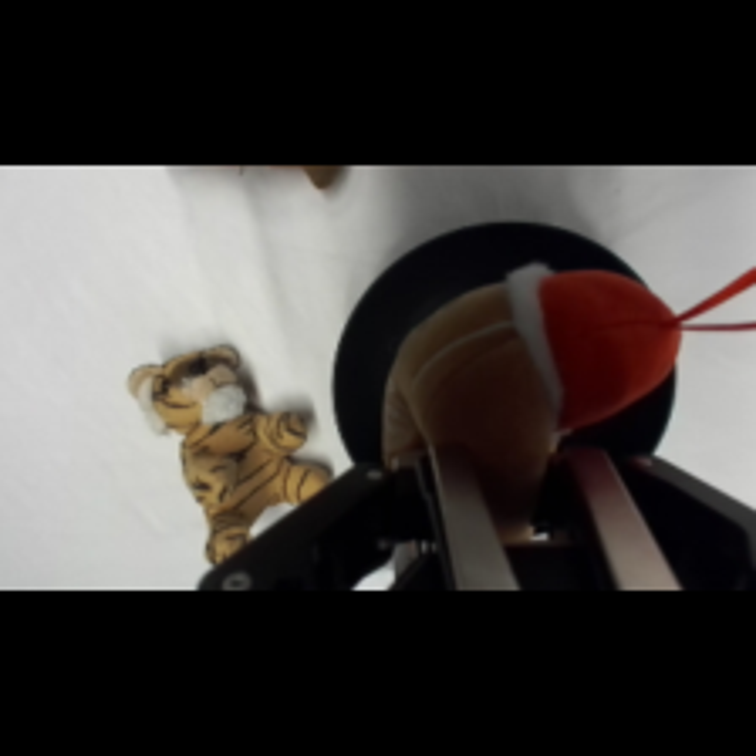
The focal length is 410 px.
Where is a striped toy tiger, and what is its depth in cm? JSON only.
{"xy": [227, 440], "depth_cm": 27.0}
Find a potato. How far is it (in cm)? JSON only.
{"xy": [491, 379], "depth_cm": 11.3}
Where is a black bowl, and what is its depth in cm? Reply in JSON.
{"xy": [379, 339], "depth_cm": 24.1}
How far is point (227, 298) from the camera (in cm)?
27.9
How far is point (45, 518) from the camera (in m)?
0.355
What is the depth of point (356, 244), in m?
0.257
